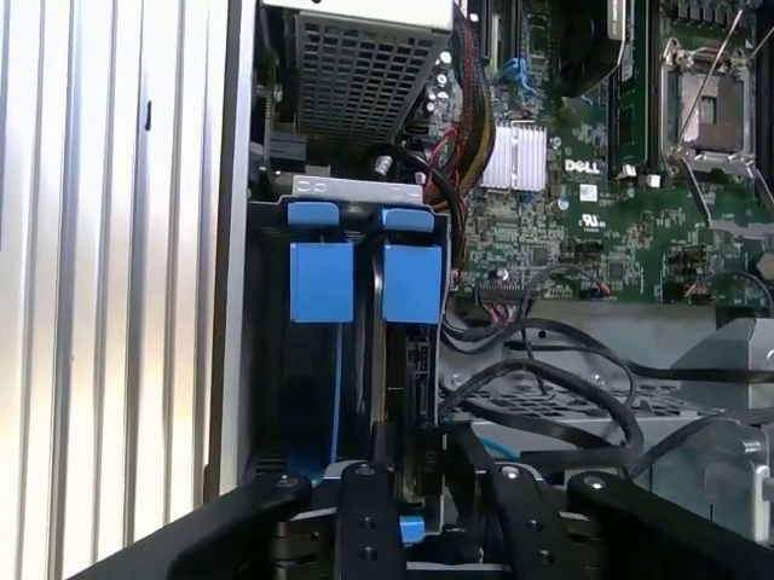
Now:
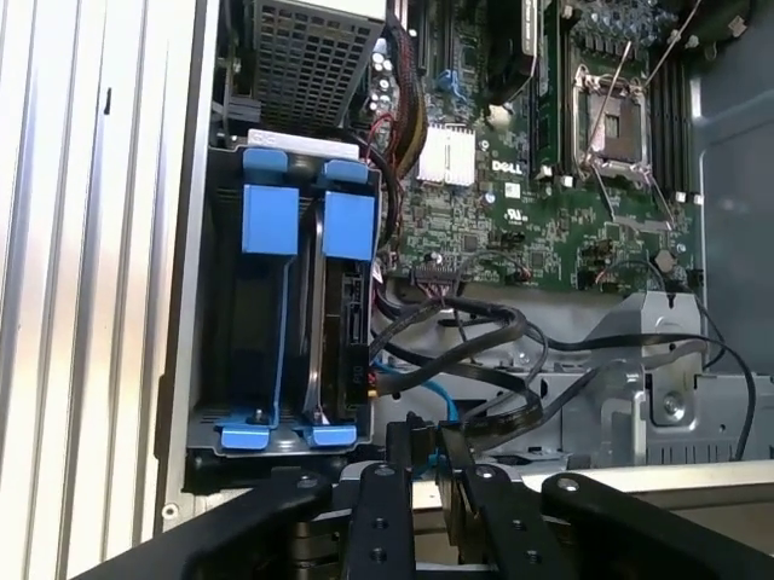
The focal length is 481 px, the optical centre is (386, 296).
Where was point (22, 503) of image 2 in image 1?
[84, 535]
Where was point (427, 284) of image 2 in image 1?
[492, 304]
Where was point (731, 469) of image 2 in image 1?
out of view
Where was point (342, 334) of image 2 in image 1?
[407, 408]
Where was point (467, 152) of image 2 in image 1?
[537, 153]
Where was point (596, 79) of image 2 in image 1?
[690, 54]
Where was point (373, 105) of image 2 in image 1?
[430, 106]
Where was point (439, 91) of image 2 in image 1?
[504, 82]
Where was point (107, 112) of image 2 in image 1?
[147, 128]
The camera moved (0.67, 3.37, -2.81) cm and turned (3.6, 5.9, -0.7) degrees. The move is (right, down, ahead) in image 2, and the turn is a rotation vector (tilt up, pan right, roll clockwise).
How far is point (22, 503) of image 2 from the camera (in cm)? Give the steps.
Match in image 1: (84, 535)
Lens distortion: small
With the camera's turn undone = (84, 535) rotated by (-3.6, -5.9, 0.7) degrees = (-7, 590)
Shift in y = 590 - 503 = 87 px
Pixels from centre = 590 - 296 = 294 px
Depth = (focal length × move down - pixels from centre × move ahead) / shift = (481 × 3.37 - 294 × (-2.81)) / 87 = (1620.97 - (-826.14)) / 87 = 2447.11 / 87 = 28.1 cm
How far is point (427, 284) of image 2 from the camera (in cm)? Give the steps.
Match in image 1: (492, 304)
Lens distortion: small
With the camera's turn undone = (492, 304) rotated by (-3.6, -5.9, 0.7) degrees = (441, 335)
Shift in y = 335 - 284 = 51 px
Pixels from centre = 335 - 296 = 39 px
Depth = (focal length × move down - pixels from centre × move ahead) / shift = (481 × 3.37 - 39 × (-2.81)) / 51 = (1620.97 - (-109.59)) / 51 = 1730.56 / 51 = 33.9 cm
